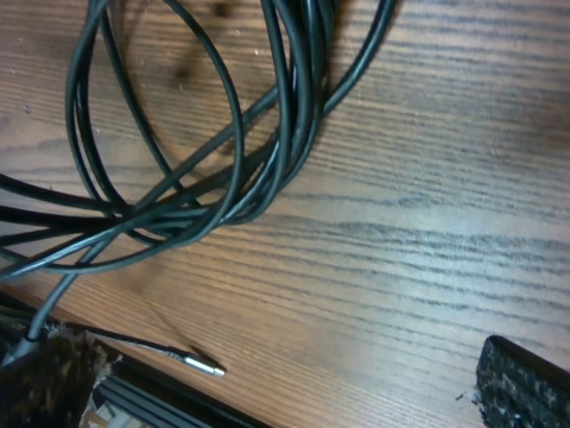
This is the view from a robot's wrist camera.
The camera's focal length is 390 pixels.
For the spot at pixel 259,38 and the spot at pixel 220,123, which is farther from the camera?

I think the spot at pixel 220,123.

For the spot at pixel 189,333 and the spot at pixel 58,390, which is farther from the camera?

I think the spot at pixel 189,333.

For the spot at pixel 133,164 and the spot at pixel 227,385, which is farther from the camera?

I think the spot at pixel 227,385.

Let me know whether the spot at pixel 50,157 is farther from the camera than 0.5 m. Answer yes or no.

no

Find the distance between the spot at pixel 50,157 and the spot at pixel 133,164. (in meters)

Straight line: 0.075 m.

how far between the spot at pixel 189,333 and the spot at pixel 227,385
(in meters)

About 0.050 m, straight-line.

